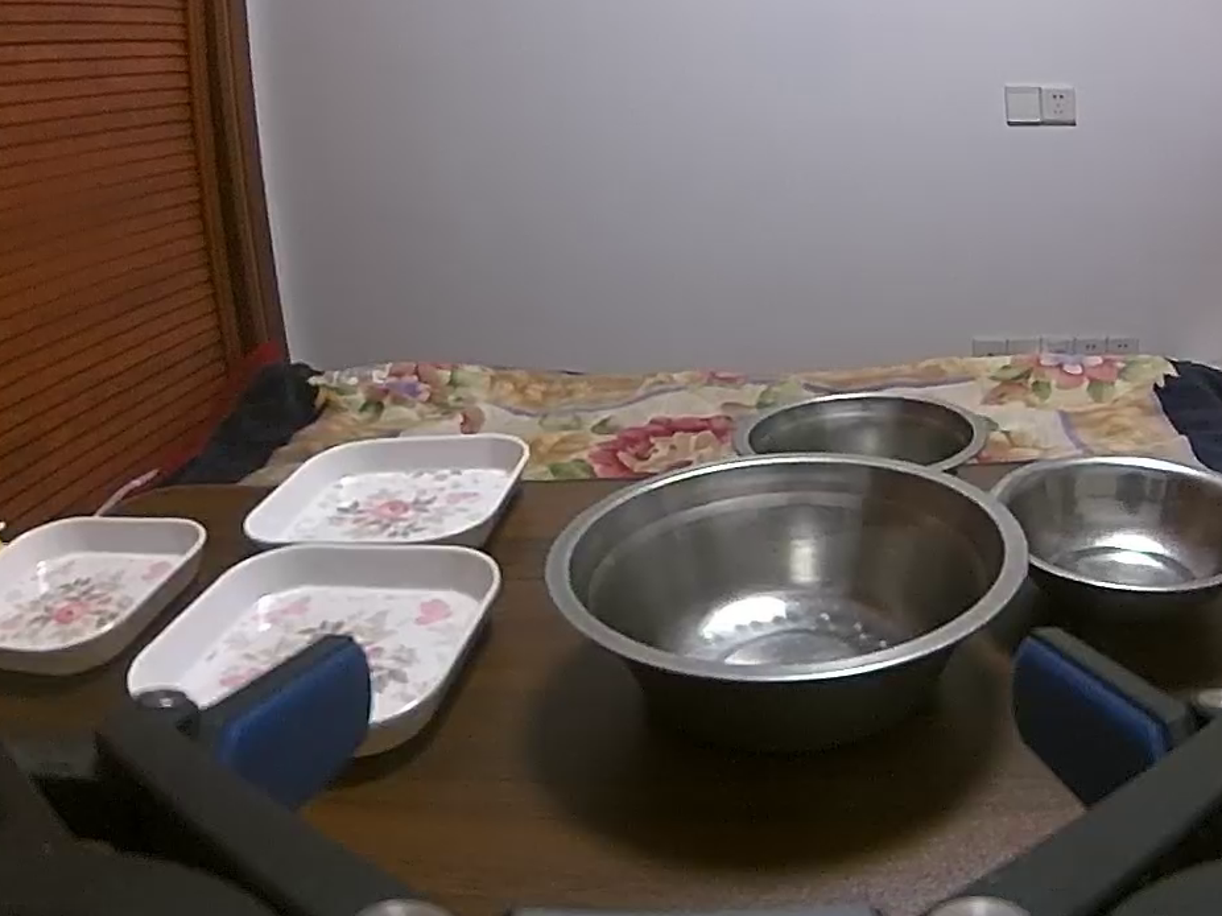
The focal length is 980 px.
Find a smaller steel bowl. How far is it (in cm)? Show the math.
Location: (850, 424)
Endpoints: (744, 419), (988, 437)
Size in pixels = sqrt((988 - 744)^2 + (437 - 419)^2) = 245 px
Physical size: about 13.3 cm
Distance = focal length * physical size / size in pixels = 980 * 13.3 / 245 = 53.2 cm
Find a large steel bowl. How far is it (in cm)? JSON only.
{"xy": [784, 603], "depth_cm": 41.2}
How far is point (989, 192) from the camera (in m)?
2.152
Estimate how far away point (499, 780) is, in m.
0.316
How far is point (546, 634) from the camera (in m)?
0.411
